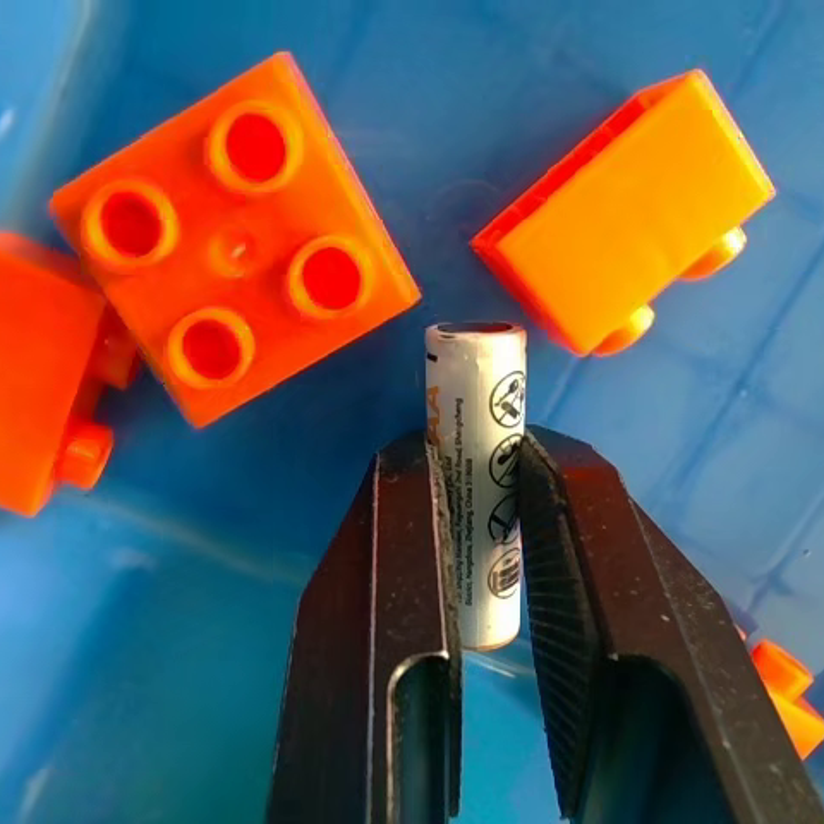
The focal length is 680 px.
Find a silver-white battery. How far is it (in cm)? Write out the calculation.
Pixel: (476, 385)
Edges: (477, 325), (477, 649)
Apparent size = 649 − 325 = 324 px
Real size ≈ 4.8 cm
Distance from the camera = focal length × real size ÷ apparent size = 680 × 4.8 ÷ 324 = 10.1 cm
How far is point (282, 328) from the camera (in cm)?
8.5
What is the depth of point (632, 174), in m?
0.087
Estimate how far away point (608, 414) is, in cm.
11.4
